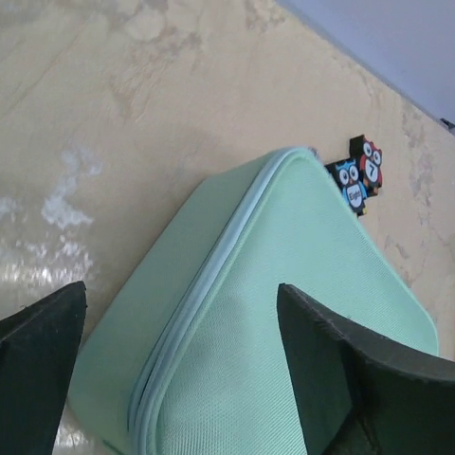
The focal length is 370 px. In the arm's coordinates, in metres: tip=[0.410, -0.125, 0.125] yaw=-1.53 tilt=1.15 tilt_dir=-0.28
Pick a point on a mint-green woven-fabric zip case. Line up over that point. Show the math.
Mint-green woven-fabric zip case: at (180, 374)
Spot straight below the gripper: (83, 298)
Error right in the image: about 0.016 m
Error up in the image: about -0.036 m
Image right, in the arm's axes = (cos(yaw), sin(yaw)) = (cos(-1.53), sin(-1.53)) = (0.041, -0.999)
Image up, in the arm's axes = (-sin(yaw), cos(yaw)) = (0.999, 0.041)
Move = error right * image right + error up * image up = 0.016 * (0.041, -0.999) + (-0.036) * (0.999, 0.041) = (-0.035, -0.017) m
Goal = tip + move = (0.410, -0.125) + (-0.035, -0.017) = (0.375, -0.142) m
Length of the move = sqrt((-0.035)^2 + (-0.017)^2) = 0.039 m
Already lined up (within 0.02 m)? 0.039 >= 0.02, so no
